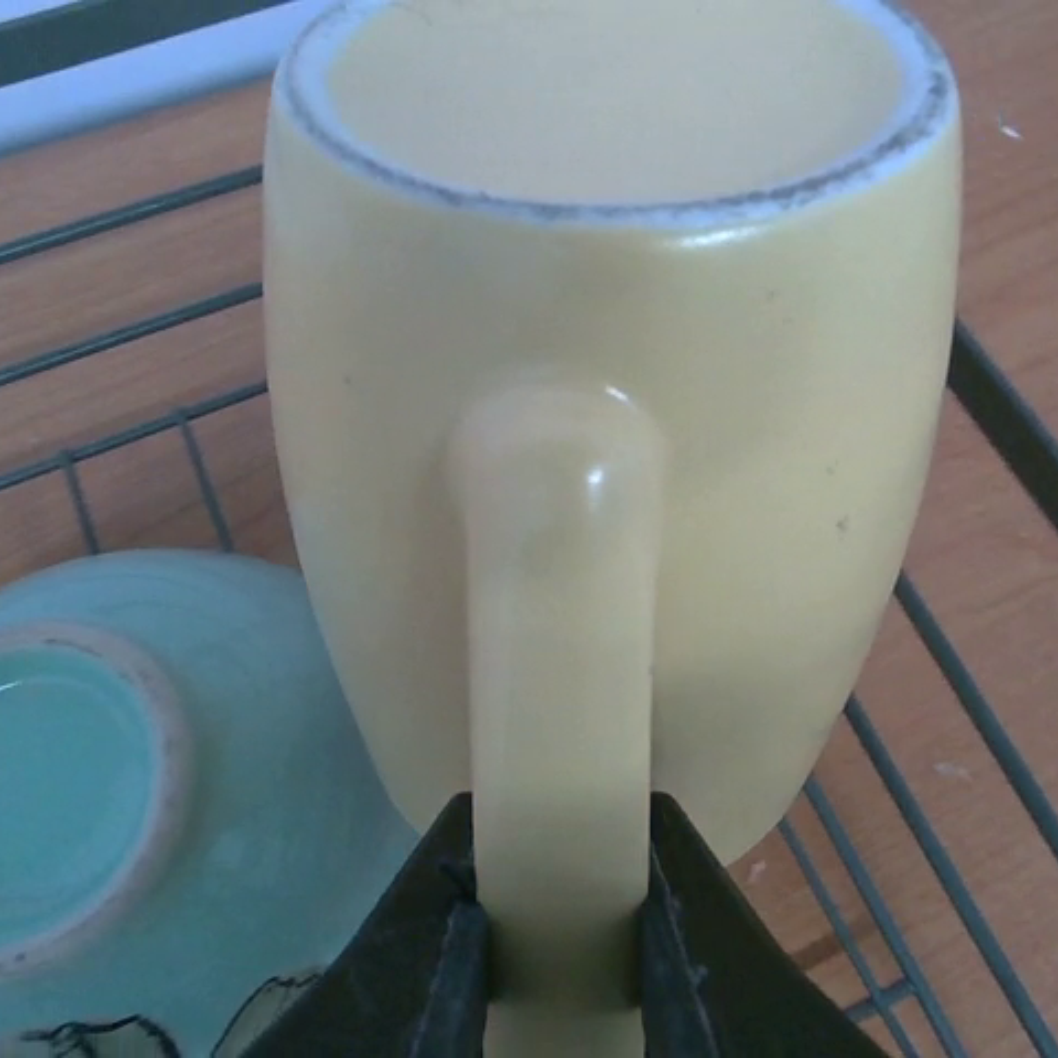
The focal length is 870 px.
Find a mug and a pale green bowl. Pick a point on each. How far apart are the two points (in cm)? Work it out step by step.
Mug: pixel (609, 258), depth: about 5.8 cm
Pale green bowl: pixel (120, 810), depth: about 13.7 cm
Difference in the image plane: about 9.6 cm
Depth difference = 13.7 - 5.8 = 7.9 cm
Total distance = sqrt(difference in the image plane^2 + depth difference^2) = sqrt(9.6^2 + 7.9^2) = 12.4 cm
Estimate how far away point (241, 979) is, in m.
0.138
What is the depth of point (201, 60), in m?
0.299
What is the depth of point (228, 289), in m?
0.267
